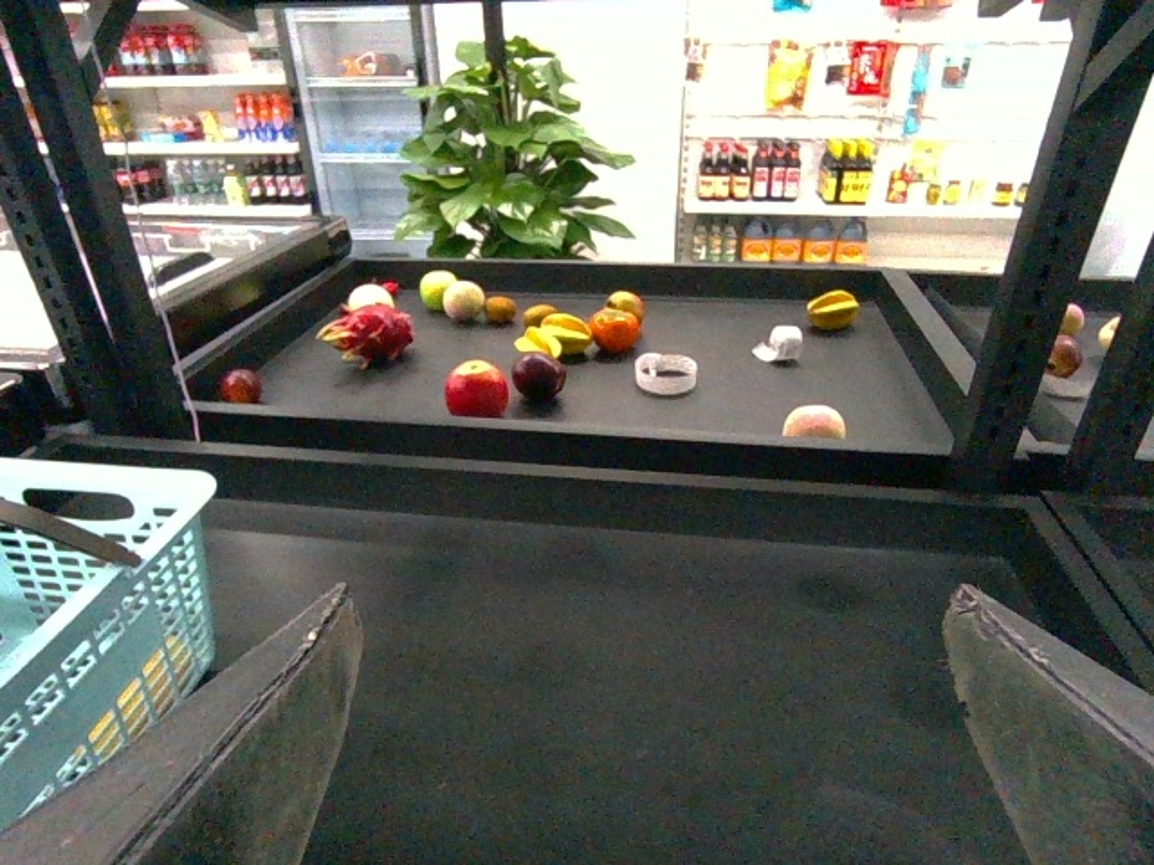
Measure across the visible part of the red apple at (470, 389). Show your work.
Actual size ≈ 9.0 cm
Edges: (446, 389), (507, 389)
Size in pixels = 507 − 446 = 61 px
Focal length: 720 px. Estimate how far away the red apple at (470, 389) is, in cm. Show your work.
Depth = focal length × actual size ÷ size in pixels = 720 × 9.0 ÷ 61 = 106.2 cm
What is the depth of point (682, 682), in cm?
63.5
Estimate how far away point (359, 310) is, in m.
1.24
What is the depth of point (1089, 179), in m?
0.61
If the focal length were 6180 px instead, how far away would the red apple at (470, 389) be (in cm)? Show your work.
Depth = focal length × actual size ÷ size in pixels = 6180 × 9.0 ÷ 61 = 911.8 cm
